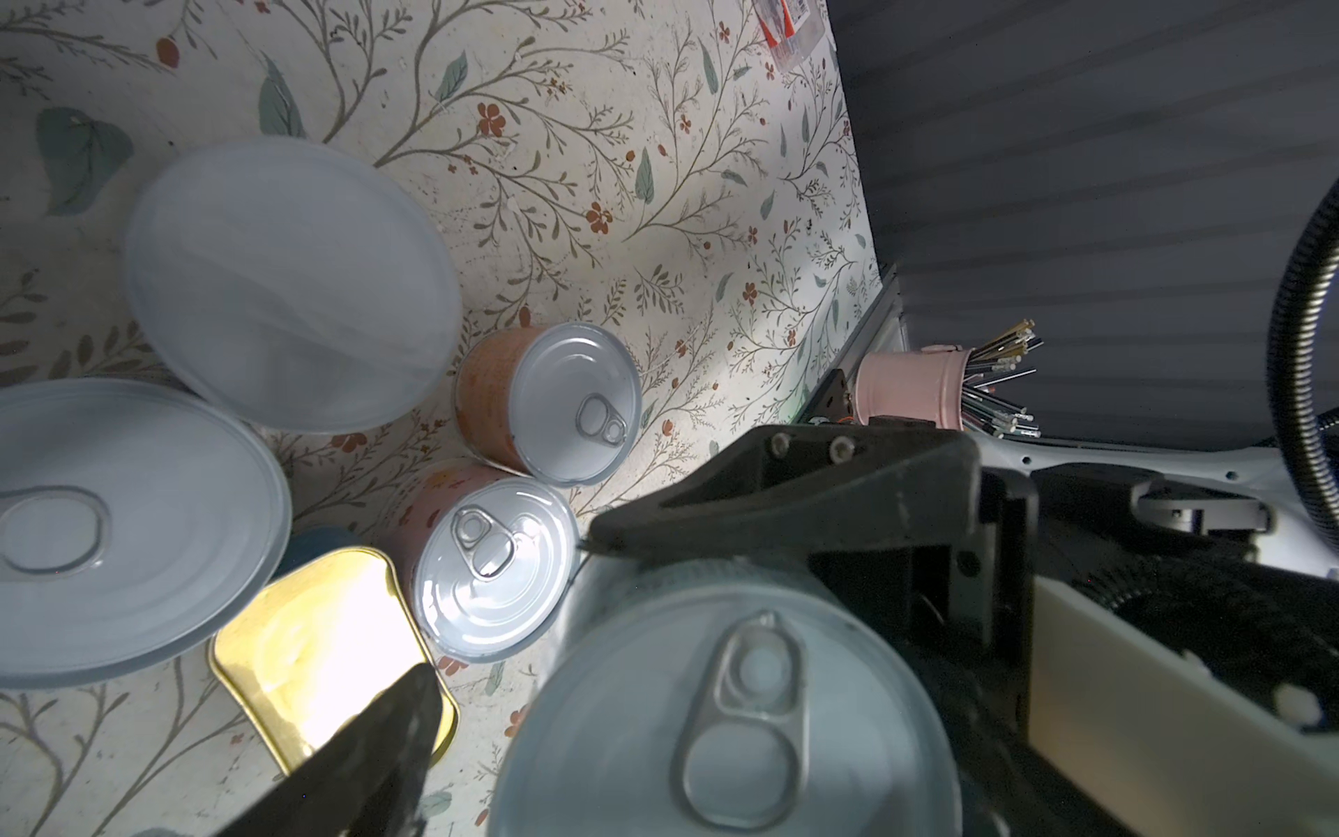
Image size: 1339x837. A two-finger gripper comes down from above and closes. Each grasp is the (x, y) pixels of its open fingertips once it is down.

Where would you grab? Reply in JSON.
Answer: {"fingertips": [[130, 177], [400, 421]]}

